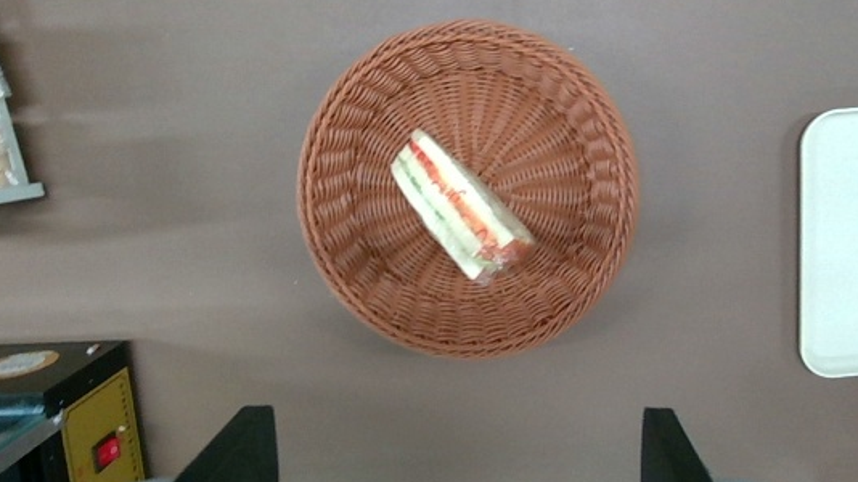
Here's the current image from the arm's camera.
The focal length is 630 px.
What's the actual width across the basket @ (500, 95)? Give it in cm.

28.9 cm.

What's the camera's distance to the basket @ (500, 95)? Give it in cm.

56.1 cm.

